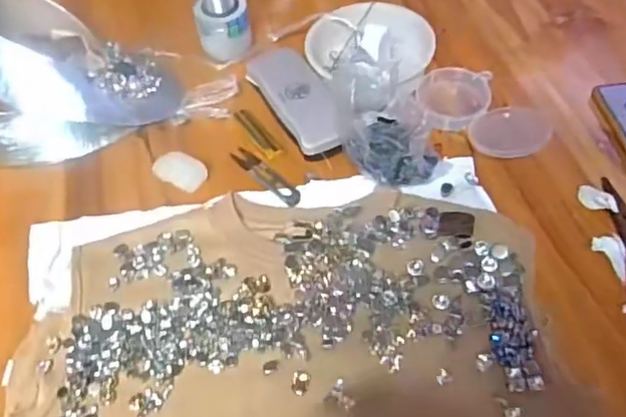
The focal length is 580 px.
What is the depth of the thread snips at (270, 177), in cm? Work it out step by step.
Edge pixels: (235, 151), (298, 204)
Physical span ≈ 8.7 cm
Apparent span = sqrt((298 - 235)^2 + (204 - 151)^2) = 82 px
Depth = focal length * physical span / apparent span = 580 * 8.7 / 82 = 61.5 cm
